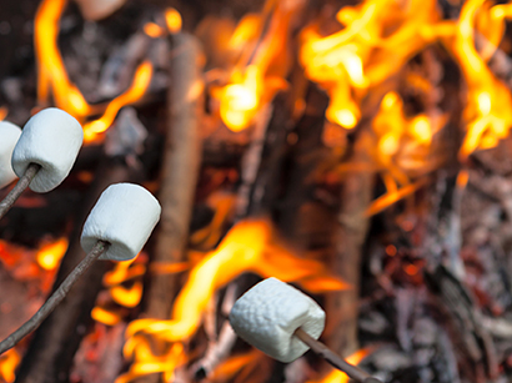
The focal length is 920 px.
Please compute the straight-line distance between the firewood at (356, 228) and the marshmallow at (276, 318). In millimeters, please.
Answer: 137
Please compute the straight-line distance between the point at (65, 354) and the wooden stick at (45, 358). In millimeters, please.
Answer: 10
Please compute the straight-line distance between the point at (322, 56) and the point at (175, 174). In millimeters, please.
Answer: 105
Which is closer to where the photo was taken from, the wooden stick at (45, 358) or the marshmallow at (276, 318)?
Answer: marshmallow
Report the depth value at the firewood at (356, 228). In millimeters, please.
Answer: 451
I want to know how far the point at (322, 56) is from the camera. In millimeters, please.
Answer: 490
